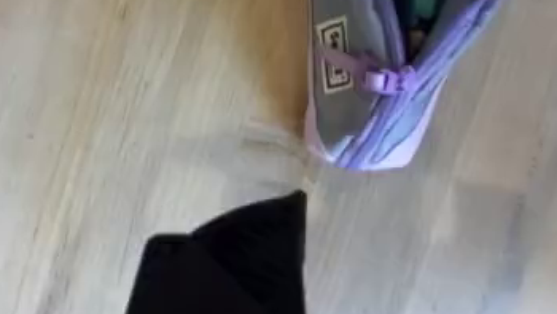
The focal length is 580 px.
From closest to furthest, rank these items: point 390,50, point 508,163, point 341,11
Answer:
1. point 390,50
2. point 341,11
3. point 508,163

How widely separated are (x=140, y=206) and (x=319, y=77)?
149mm

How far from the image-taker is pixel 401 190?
1.238 ft

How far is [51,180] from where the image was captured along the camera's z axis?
1.301ft

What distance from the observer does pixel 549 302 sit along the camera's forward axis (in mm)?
367

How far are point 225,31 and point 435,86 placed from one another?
0.15 metres

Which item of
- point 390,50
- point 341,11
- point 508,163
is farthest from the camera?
point 508,163

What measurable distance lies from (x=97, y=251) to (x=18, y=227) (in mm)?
56

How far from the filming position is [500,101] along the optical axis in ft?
1.23

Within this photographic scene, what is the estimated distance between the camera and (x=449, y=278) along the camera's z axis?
37.3 cm

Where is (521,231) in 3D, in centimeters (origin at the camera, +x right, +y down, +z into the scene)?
(15.9, 4.9, 37.0)

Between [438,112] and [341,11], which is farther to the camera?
[438,112]

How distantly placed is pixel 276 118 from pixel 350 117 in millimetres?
75

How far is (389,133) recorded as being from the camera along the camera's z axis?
0.33 meters

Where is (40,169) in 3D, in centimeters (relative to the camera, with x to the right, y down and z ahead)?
(-15.9, 0.9, 39.8)

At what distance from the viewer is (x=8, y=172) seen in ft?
1.31

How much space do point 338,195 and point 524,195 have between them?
0.12m

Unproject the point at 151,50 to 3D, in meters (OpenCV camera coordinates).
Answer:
(-0.084, -0.071, 0.394)

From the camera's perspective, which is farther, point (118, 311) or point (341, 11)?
point (118, 311)

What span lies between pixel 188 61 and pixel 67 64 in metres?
0.08

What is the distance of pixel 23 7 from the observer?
0.40 m

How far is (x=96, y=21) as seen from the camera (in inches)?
15.67

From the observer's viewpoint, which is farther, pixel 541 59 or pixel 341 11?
pixel 541 59
